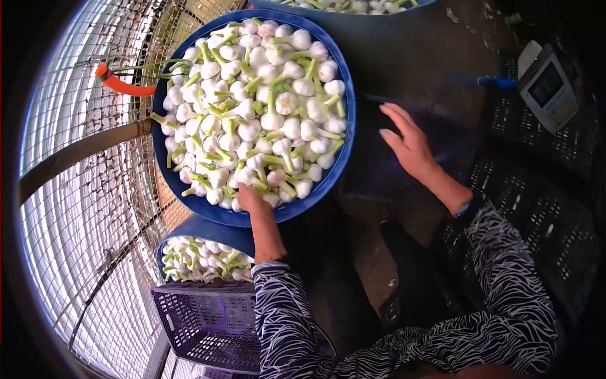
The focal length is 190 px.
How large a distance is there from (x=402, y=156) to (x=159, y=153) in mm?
634

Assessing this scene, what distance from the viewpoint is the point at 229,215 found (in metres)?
0.56

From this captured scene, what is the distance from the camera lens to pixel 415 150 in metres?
0.28

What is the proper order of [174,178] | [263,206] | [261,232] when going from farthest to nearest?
[174,178] > [263,206] > [261,232]

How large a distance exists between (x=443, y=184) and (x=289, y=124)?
1.211 feet

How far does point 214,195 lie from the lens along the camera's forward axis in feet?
1.69

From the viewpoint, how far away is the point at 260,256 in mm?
337

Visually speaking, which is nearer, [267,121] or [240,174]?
[267,121]

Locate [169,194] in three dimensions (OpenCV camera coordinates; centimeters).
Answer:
(-53.4, 2.1, 57.9)

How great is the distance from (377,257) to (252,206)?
2.860 ft

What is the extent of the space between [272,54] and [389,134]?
33.8 cm

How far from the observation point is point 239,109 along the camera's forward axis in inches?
17.02

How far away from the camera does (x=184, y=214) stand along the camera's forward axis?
0.72 meters

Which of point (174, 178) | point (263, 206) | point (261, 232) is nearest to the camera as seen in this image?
point (261, 232)

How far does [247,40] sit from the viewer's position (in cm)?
35.5

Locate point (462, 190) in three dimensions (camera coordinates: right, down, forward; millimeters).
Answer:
(252, 4, 253)

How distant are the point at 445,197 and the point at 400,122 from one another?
0.489 ft

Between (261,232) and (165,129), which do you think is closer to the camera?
(261,232)

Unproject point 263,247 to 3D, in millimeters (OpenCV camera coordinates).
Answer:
(-94, 113, 352)

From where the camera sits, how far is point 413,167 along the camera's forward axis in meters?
0.29

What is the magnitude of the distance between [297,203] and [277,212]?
2.51 inches

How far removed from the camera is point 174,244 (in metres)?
0.48
